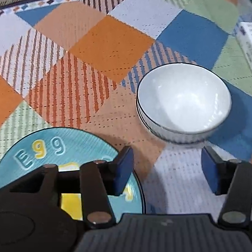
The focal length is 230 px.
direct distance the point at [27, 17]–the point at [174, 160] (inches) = 17
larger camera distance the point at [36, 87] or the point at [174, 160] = point at [36, 87]
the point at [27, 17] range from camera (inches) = 18
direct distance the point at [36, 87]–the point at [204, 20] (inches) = 14
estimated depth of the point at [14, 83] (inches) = 15
